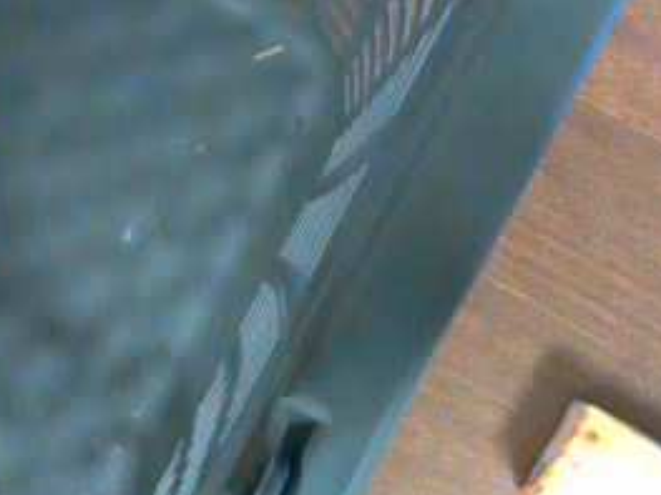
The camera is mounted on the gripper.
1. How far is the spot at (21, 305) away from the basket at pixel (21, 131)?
0.08m
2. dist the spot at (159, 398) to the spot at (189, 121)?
0.13m
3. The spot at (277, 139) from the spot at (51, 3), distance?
0.12m
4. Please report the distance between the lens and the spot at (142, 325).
0.37m
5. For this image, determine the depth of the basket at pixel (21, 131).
0.38m
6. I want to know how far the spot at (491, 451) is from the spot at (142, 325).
0.18m
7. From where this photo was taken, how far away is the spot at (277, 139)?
0.38m
